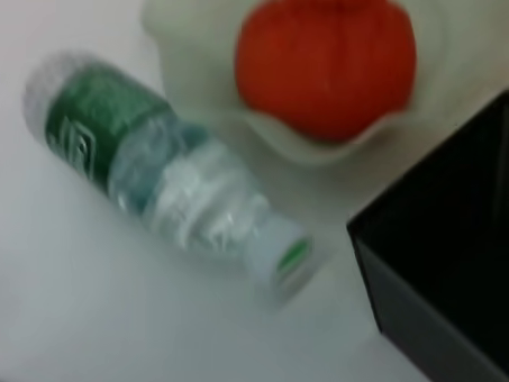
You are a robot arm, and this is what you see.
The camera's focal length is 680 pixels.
<question>How wide do my fingers need to spread to hold the bottle at (167, 173) in inches?</question>
<answer>2.1 inches</answer>
<question>Guess how far the bottle at (167, 173) is from the lens. (Unit: inches)</question>
<answer>12.5 inches</answer>
